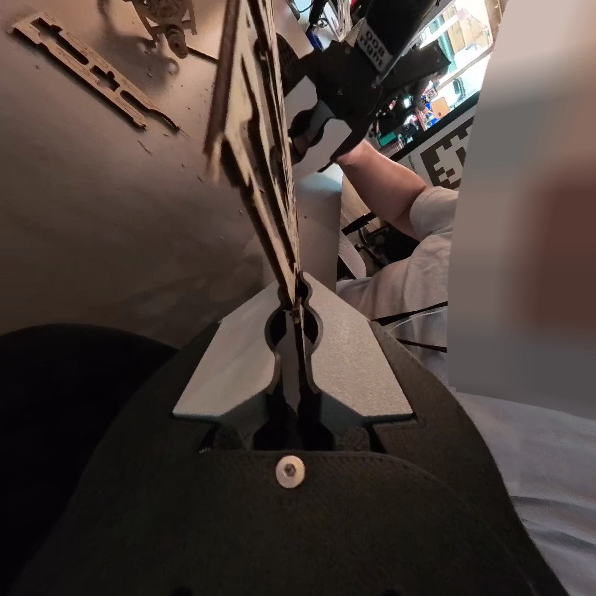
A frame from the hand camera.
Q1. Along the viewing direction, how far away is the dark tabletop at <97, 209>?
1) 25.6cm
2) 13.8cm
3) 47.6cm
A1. 2) 13.8cm

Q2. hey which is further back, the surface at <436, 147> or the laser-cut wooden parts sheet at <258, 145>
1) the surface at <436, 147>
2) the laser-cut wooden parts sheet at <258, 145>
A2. 1) the surface at <436, 147>

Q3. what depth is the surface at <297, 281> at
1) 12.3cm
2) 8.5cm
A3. 1) 12.3cm

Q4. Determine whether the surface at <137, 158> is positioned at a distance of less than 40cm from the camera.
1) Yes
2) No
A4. 1) Yes

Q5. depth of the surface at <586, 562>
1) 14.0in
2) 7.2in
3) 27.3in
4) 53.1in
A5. 2) 7.2in

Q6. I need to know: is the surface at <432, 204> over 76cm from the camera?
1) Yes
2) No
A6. 2) No

